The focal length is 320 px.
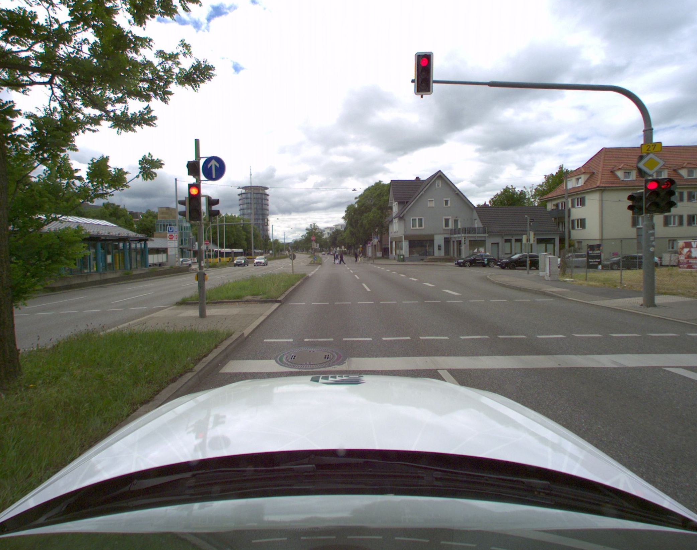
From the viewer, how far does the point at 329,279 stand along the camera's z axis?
18.6 metres

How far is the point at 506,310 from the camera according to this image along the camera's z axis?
8.58 meters

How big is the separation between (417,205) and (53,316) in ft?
132

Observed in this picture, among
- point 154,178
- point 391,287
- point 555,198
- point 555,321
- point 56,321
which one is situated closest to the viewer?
point 154,178

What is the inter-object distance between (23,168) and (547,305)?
11.1m

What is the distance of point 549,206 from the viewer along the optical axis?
4960 centimetres

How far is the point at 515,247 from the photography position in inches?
1595

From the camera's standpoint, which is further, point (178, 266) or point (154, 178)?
point (178, 266)

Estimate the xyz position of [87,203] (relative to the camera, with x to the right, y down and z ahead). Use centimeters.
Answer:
(-280, -75, 330)

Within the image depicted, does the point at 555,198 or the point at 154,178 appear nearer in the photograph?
the point at 154,178

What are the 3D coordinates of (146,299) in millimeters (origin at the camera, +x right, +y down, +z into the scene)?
(-7635, 889, 11922)

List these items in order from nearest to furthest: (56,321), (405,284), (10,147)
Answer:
(10,147) → (56,321) → (405,284)

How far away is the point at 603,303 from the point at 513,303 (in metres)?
2.37

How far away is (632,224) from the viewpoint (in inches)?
1611

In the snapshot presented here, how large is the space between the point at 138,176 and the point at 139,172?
0.08 m

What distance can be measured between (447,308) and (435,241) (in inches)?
1442

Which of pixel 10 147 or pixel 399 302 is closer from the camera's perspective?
pixel 10 147

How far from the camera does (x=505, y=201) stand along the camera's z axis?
5250 cm

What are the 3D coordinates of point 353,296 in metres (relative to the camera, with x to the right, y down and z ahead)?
(0.12, 0.72, 11.41)

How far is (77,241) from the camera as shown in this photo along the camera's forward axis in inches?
136

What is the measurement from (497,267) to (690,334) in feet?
92.0

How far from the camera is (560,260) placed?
50.1ft

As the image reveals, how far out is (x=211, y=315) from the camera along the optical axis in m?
8.00
